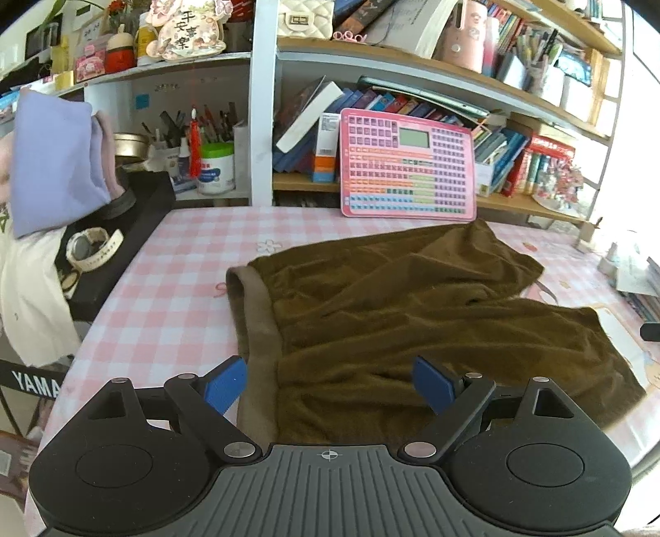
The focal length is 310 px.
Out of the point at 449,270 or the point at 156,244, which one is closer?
the point at 449,270

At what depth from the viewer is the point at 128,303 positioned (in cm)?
33.0

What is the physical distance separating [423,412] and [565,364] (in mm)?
214

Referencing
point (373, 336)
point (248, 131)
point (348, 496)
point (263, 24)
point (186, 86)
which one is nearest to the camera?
point (348, 496)

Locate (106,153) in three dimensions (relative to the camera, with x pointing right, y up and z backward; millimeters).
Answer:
(-346, 203, -350)

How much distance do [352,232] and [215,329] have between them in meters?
0.30

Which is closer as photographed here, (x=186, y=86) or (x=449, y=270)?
(x=449, y=270)

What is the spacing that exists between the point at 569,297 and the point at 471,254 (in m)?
0.21

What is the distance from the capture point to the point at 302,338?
28.7 centimetres

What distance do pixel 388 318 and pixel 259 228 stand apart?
295 millimetres

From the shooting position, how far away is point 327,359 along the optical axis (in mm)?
263

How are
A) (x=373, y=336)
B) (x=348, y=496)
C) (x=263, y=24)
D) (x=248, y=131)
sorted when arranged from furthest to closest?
(x=248, y=131) → (x=263, y=24) → (x=373, y=336) → (x=348, y=496)

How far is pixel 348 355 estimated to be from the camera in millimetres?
270

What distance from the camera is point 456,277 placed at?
1.257 feet

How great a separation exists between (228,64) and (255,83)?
278mm

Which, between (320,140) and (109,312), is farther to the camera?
(320,140)

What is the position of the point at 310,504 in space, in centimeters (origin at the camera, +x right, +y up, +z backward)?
(-0.4, -3.9, -4.5)

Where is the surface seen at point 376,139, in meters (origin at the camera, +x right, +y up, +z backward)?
(0.090, 0.283, -0.551)

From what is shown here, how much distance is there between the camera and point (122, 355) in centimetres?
26.7

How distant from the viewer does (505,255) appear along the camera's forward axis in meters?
0.47

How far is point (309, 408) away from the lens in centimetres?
22.6

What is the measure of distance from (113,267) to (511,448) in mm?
461

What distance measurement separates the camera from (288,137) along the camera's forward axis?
502 millimetres
